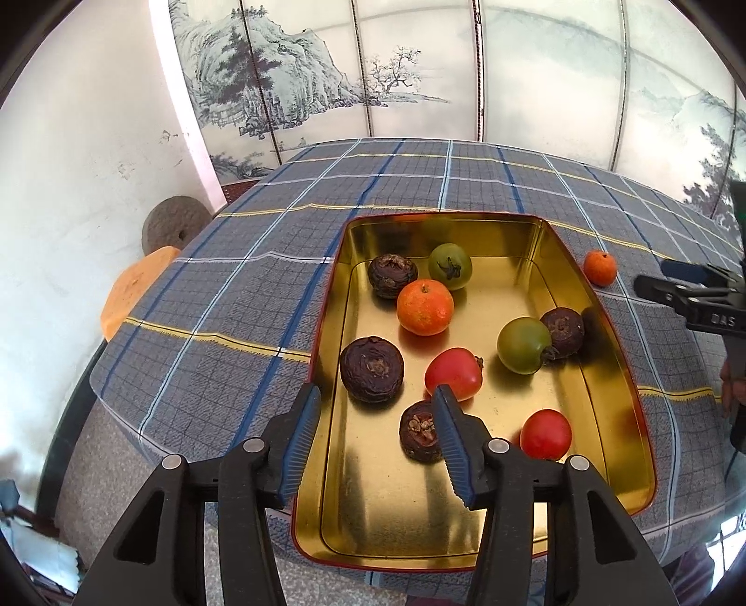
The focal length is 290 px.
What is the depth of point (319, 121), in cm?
103.6
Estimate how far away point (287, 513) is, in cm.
13.0
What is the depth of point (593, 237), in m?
0.265
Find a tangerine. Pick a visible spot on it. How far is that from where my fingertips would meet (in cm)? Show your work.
Where the fingertips would meet: at (373, 390), depth ≈ 13.1 cm
Tangerine: at (423, 301), depth ≈ 18.6 cm
Ahead = object depth - fingertip depth = 18.6 - 13.1 = 5.5 cm
Right of the fingertips ≈ 3.2 cm
Down from the fingertips ≈ -4.4 cm
Straight-line distance = √(ahead² + right² + down²) = √(5.5² + 3.2² + (-4.4)²) = 7.7 cm
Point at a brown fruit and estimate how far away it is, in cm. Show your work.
Position in the image: (371, 365)
Opposite edges: (371, 336), (371, 403)
Apparent size = 403 - 336 = 67 px
Physical size ≈ 4.0 cm
Depth = focal length × physical size / apparent size = 290 × 4.0 / 67 = 17.3 cm
